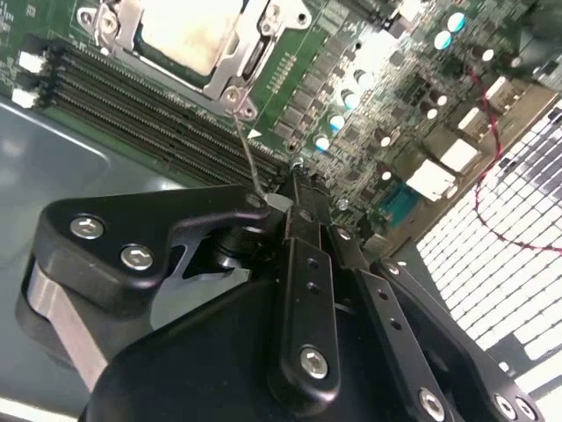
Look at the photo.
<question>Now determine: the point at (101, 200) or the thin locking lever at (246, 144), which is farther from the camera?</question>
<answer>The thin locking lever at (246, 144), it's more distant.</answer>
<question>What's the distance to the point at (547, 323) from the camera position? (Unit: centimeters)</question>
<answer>Depth: 12.0 centimetres.</answer>
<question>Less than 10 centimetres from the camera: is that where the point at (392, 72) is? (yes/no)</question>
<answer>no</answer>
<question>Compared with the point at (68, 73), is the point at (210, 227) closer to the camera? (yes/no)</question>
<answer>yes</answer>
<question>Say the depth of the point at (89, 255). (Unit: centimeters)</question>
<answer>It's 6.4 centimetres away.</answer>
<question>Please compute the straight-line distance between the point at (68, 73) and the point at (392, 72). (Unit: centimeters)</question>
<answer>approx 17.4 centimetres</answer>
